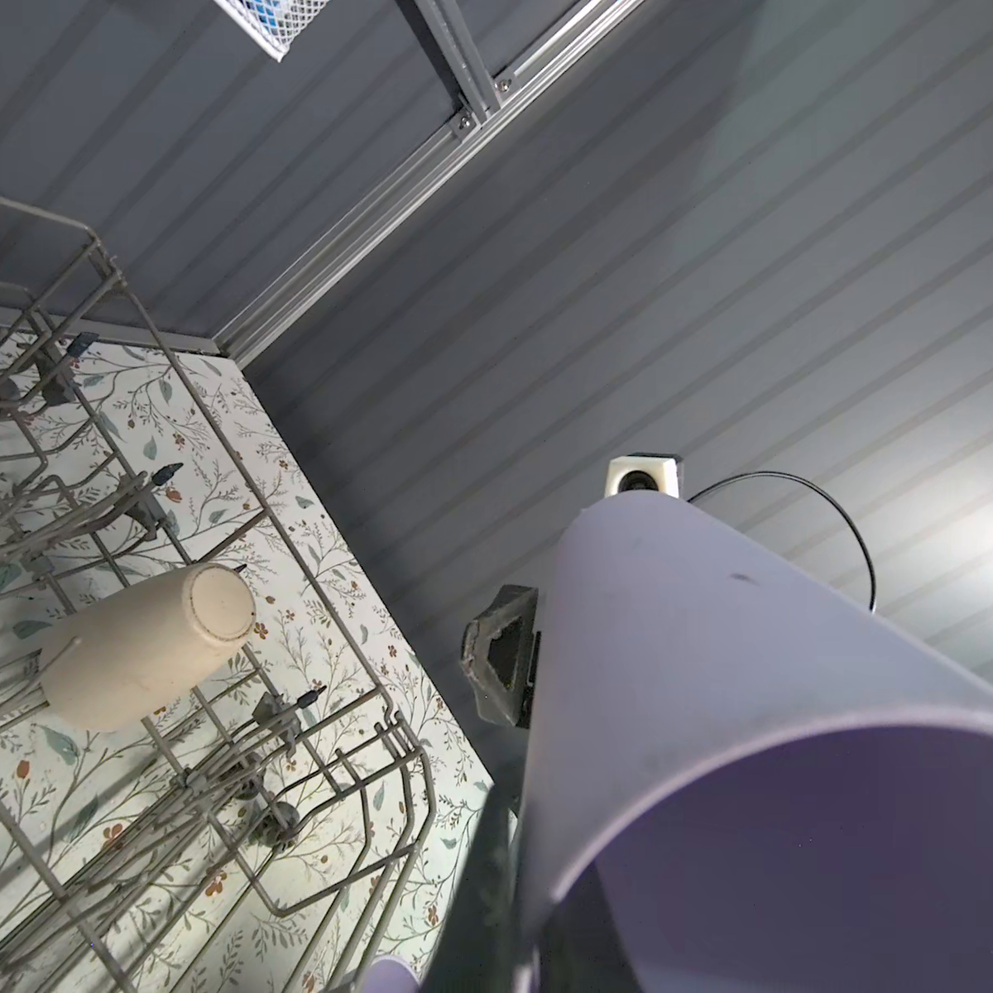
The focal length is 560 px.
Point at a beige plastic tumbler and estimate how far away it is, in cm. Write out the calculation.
Pixel: (158, 635)
Opposite edges: (121, 591), (176, 698)
Size in the image = sqrt((176 - 121)**2 + (698 - 591)**2) = 120 px
Actual size ~ 6.8 cm
Depth = focal length * actual size / size in the image = 560 * 6.8 / 120 = 31.7 cm
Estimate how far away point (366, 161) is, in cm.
64.8
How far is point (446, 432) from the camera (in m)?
0.75
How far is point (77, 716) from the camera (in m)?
0.33
